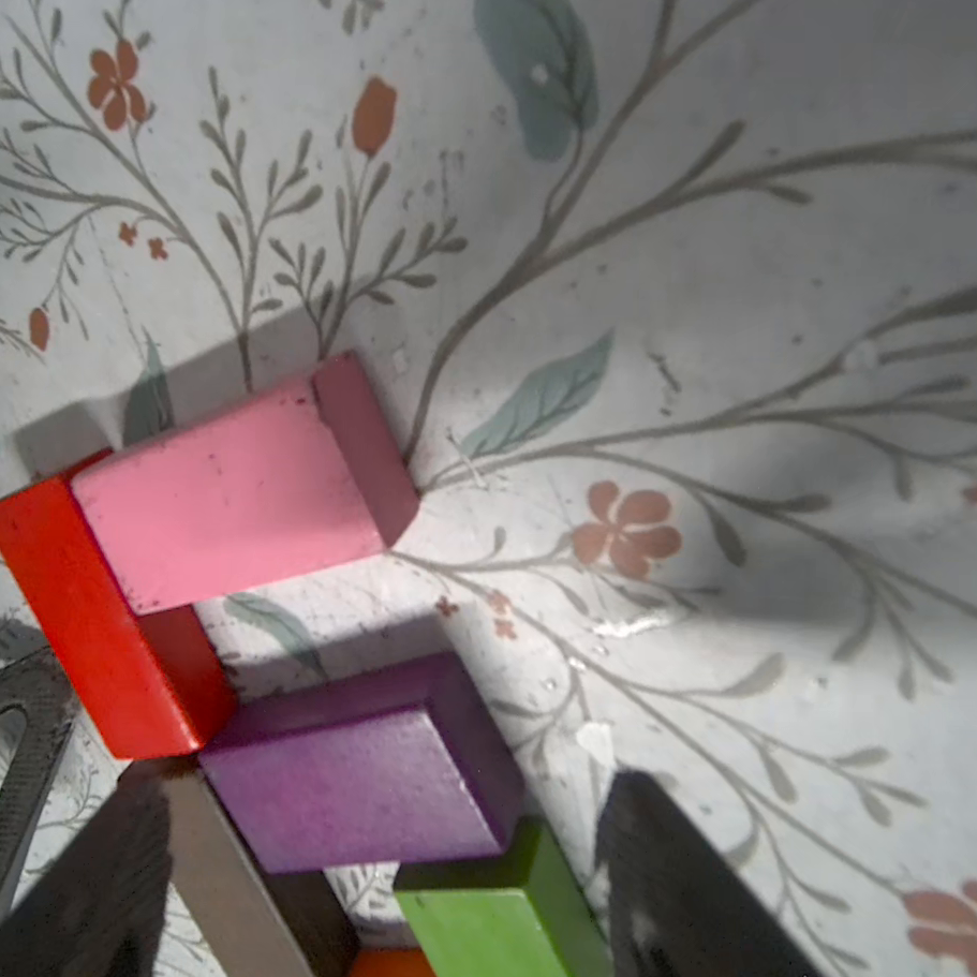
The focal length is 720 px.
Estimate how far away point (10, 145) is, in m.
0.137
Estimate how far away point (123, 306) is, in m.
0.138
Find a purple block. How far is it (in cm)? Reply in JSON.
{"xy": [358, 771], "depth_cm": 13.3}
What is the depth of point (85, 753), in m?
0.194
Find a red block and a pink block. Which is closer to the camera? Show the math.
Red block: at (144, 664), depth ≈ 14.7 cm
Pink block: at (266, 494), depth ≈ 11.8 cm
Depths: 11.8 < 14.7
Answer: pink block
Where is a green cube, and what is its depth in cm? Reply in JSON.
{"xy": [502, 918], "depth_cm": 12.8}
